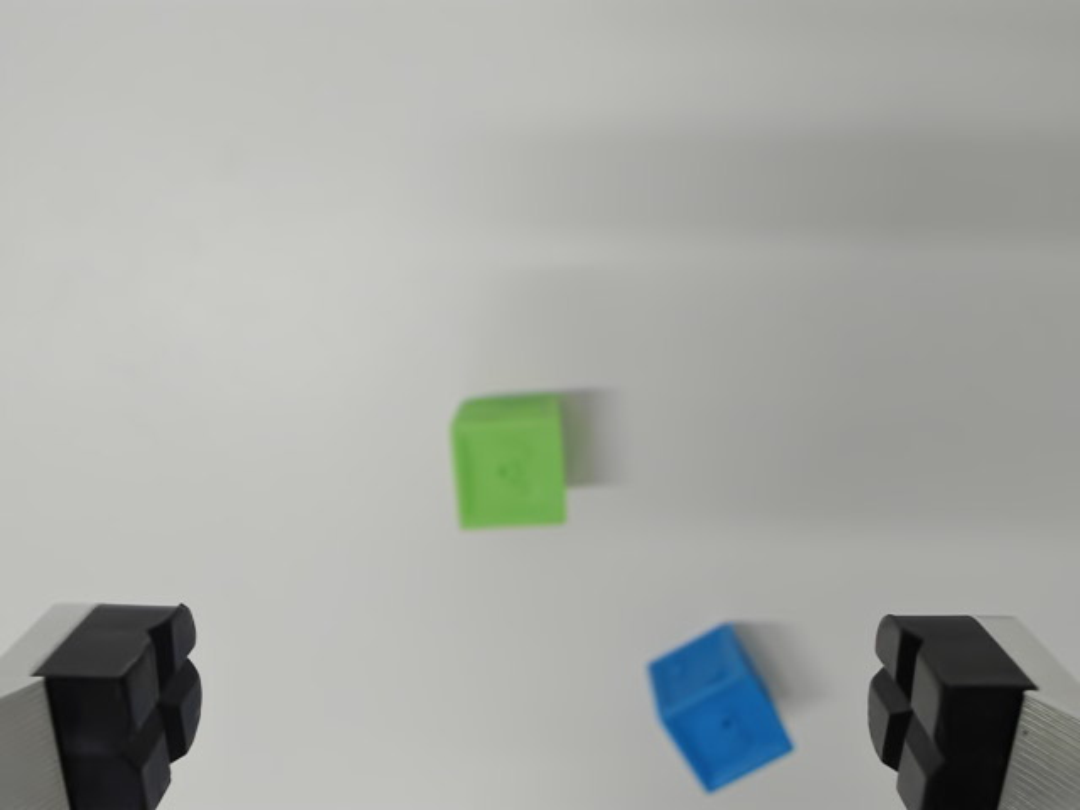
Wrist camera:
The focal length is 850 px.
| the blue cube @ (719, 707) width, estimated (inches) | 2.2 |
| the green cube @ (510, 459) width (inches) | 2.2 |
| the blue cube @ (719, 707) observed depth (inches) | 17.6 |
